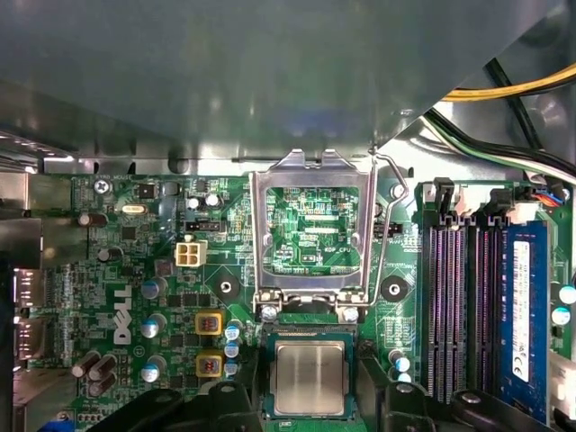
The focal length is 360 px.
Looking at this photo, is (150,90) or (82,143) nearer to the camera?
(150,90)

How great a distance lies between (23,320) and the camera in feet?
0.51

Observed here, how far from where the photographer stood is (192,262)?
0.15 metres

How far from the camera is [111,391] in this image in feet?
0.52

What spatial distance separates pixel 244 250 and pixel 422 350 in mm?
91

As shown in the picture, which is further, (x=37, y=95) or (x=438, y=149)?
(x=438, y=149)

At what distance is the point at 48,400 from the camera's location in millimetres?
140

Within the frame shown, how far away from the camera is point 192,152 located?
15.2 cm

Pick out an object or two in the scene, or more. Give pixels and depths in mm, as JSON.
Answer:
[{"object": "cpu", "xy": [308, 379], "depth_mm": 153}, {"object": "blue memory stick", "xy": [524, 307], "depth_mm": 137}, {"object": "socket", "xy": [310, 336], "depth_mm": 155}, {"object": "load plate", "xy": [312, 229], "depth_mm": 160}, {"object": "green motherboard", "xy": [136, 271], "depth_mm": 160}]

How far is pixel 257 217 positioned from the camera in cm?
15.2

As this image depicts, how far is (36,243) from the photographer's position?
0.426ft

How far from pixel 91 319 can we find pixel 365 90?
0.499ft

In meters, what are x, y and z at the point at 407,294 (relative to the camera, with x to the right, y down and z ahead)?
(0.054, 0.033, 0.159)

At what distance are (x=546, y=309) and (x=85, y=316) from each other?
18.8cm

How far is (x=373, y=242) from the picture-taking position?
0.16 m

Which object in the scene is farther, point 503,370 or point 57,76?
point 503,370

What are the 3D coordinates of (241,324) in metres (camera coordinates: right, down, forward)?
(-0.020, 0.046, 0.157)
